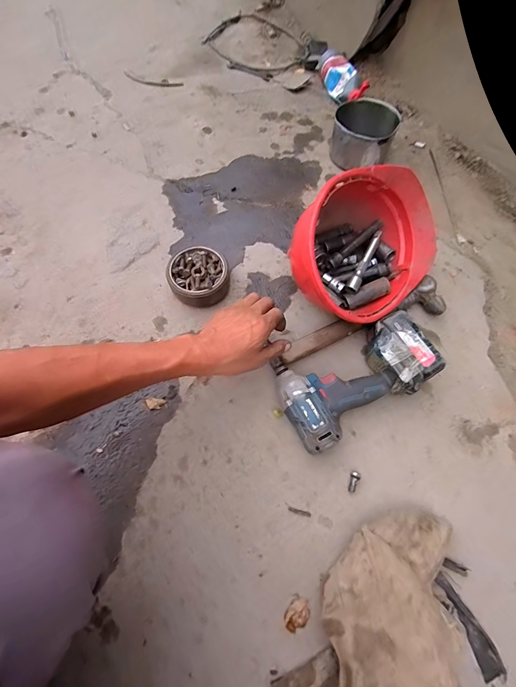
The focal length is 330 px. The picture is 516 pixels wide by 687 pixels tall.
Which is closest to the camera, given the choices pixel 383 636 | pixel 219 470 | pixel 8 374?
pixel 8 374

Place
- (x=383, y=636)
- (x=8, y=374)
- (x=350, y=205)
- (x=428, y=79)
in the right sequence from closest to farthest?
(x=8, y=374), (x=383, y=636), (x=350, y=205), (x=428, y=79)

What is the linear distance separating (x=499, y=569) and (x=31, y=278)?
34.73 inches

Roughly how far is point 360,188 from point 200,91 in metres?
0.593

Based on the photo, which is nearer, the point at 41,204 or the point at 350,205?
the point at 350,205

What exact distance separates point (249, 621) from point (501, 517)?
38.6 cm

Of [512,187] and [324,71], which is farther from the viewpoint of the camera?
[324,71]

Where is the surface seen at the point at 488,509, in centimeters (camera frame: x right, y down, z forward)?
(34.0, 24.4, 49.2)

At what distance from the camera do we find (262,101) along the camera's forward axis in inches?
33.56

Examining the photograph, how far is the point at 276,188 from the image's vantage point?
0.730m

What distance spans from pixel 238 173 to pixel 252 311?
0.443 meters

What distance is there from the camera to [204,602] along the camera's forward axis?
43.7cm

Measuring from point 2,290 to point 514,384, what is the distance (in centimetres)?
91.6

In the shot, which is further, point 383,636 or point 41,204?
point 41,204

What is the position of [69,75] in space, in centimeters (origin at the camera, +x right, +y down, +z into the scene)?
(-49.0, -69.9, 87.0)

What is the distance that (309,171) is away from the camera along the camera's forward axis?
2.485ft

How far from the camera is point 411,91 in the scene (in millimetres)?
847

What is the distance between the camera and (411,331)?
1.670 feet

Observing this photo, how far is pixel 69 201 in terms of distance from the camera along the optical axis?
0.702 meters

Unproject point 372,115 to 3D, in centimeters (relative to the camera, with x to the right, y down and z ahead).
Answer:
(25.7, -51.2, 75.0)

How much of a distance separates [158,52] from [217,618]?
1273mm

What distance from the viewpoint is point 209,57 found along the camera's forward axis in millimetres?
933

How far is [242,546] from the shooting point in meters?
0.462
